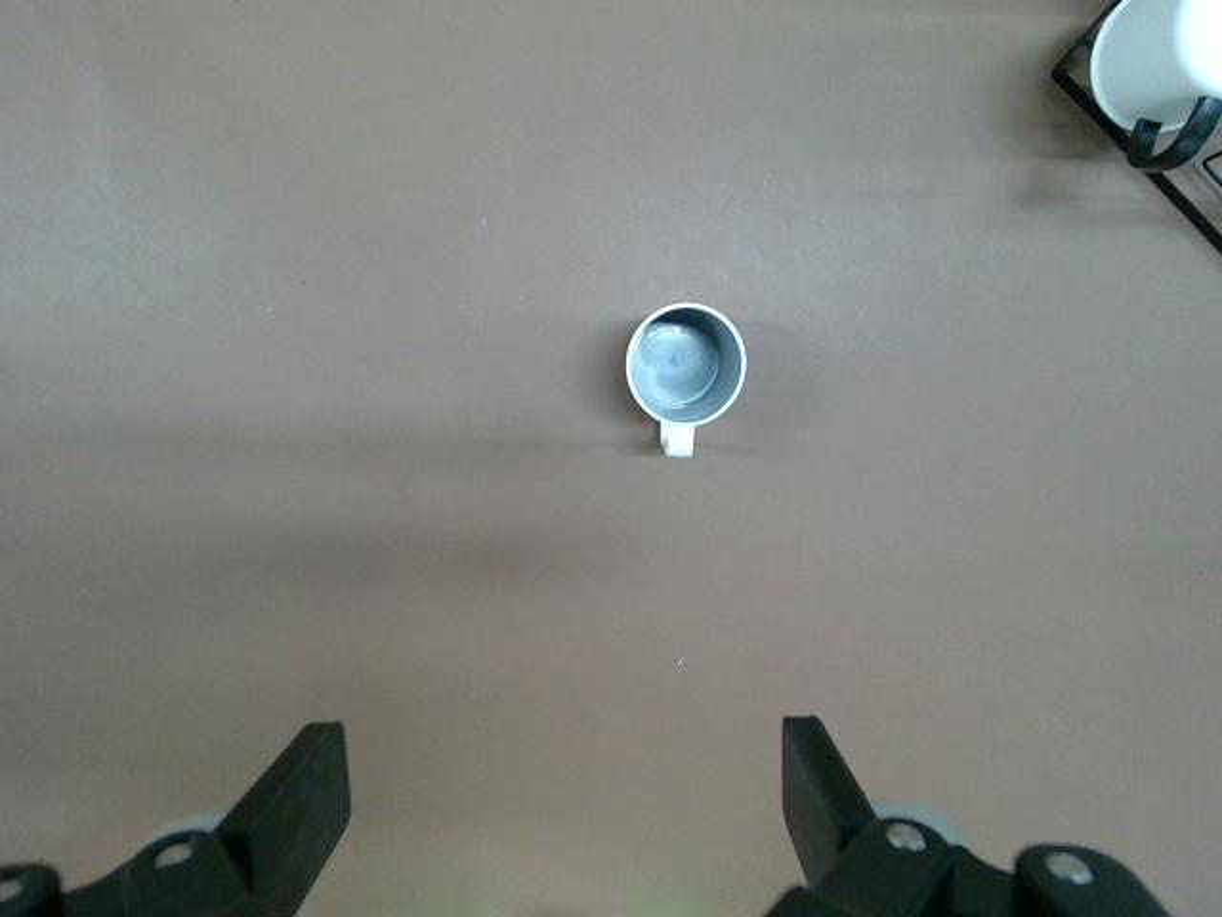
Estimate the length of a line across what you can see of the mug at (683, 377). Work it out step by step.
Real size ≈ 8.9 cm
Edges: (638, 403), (742, 344)
Size in pixels = √((742 − 638)² + (403 − 344)²) = 120 px
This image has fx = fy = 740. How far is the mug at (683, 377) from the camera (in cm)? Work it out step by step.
Depth = focal length × real size / size in pixels = 740 × 8.9 / 120 = 54.9 cm
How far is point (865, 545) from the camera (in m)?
0.621
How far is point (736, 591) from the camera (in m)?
0.628
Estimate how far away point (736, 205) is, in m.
0.573
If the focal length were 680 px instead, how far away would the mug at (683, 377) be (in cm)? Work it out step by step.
Depth = focal length × real size / size in pixels = 680 × 8.9 / 120 = 50.4 cm
